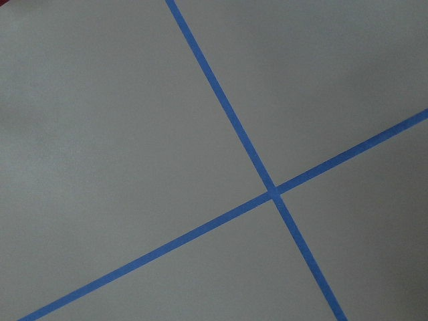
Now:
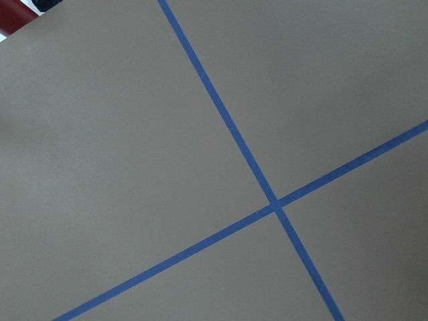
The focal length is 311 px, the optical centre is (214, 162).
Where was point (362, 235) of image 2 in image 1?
[362, 224]
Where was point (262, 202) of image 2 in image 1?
[259, 189]
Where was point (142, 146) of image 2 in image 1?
[134, 129]
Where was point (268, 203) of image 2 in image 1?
[265, 190]
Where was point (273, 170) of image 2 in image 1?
[272, 156]
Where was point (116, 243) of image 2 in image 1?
[105, 231]
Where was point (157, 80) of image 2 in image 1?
[151, 60]
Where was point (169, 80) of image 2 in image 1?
[163, 60]
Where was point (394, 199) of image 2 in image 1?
[396, 187]
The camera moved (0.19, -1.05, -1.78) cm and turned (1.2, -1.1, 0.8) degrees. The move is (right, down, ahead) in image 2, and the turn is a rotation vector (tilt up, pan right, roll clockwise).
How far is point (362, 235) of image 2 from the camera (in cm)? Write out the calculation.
In image 1: (362, 224)
Lens distortion: small
With the camera's turn undone = (362, 224) rotated by (-1.2, 1.1, -0.8) degrees = (371, 229)
Parallax in x = 371 - 362 = 9 px, too small to triangulate
Depth by eye: about 35.8 cm
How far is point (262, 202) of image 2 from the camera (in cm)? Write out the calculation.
In image 1: (259, 189)
Lens distortion: small
With the camera's turn undone = (259, 189) rotated by (-1.2, 1.1, -0.8) degrees = (266, 195)
Parallax in y = 195 - 202 = -7 px, too small to triangulate
Depth by eye: about 37.8 cm
